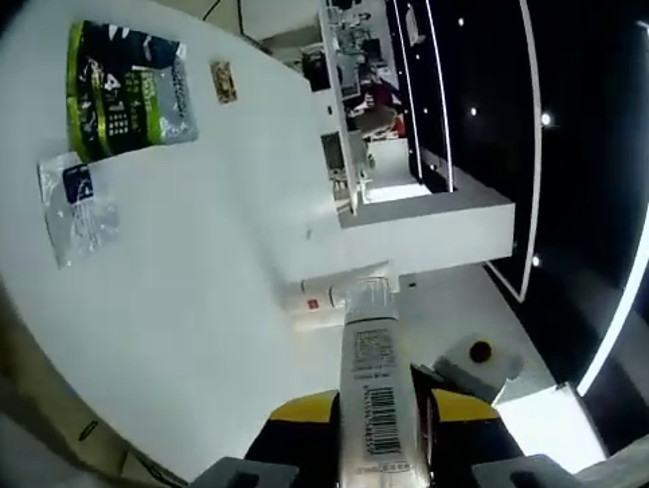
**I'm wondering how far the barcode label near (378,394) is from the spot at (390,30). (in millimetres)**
6682 mm

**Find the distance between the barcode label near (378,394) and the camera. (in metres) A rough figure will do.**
0.09 m

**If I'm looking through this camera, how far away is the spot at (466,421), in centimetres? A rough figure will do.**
7 cm

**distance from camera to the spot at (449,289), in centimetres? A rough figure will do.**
346 cm

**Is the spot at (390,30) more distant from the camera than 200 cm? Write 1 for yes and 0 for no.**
1

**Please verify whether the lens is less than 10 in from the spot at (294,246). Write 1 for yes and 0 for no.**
0

